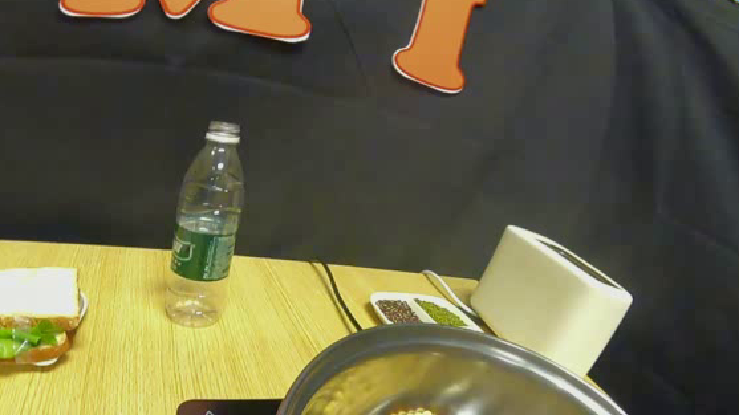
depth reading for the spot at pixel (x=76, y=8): 42.2 centimetres
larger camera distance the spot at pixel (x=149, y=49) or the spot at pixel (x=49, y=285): the spot at pixel (x=149, y=49)
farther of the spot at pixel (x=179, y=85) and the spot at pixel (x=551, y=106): the spot at pixel (x=551, y=106)
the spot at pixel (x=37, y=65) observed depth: 42.7 centimetres
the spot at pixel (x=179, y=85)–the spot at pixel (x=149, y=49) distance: 7.6 centimetres
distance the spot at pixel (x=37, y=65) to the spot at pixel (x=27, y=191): 22.0 centimetres
